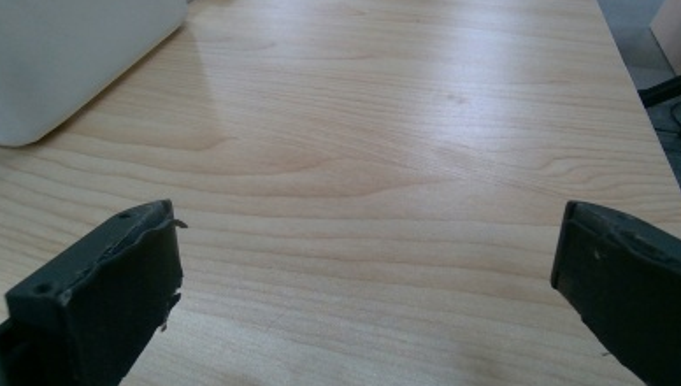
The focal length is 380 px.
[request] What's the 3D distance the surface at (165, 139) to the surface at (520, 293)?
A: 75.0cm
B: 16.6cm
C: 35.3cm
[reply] B
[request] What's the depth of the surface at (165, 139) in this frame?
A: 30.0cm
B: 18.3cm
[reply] B
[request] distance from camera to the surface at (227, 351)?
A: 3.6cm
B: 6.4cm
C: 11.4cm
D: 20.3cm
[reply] C
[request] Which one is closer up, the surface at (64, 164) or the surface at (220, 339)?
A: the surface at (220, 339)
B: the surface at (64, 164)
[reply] A
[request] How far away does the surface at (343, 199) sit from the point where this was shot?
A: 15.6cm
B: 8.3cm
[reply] A
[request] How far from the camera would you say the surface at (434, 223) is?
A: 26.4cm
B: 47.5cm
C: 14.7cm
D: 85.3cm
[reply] C
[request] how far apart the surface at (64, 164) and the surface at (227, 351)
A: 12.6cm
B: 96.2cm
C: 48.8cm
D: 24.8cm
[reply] A
